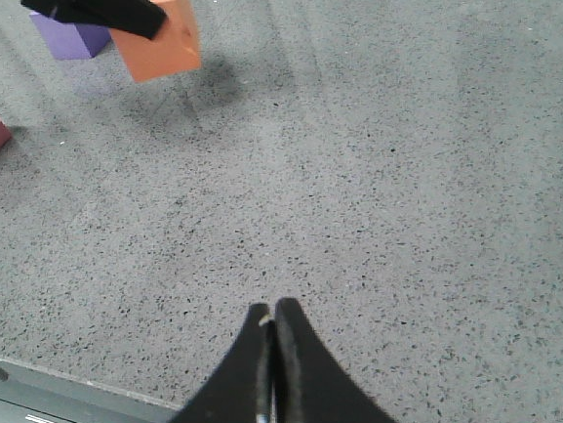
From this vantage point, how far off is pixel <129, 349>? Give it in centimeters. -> 29.1 centimeters.
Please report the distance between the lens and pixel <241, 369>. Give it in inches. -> 3.3 inches.
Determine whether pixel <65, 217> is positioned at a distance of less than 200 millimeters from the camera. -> No.
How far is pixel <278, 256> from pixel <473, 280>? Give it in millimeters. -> 118 millimeters.
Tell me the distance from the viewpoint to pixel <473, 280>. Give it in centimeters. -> 27.5 centimeters.
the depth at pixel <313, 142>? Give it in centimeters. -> 38.9 centimeters.
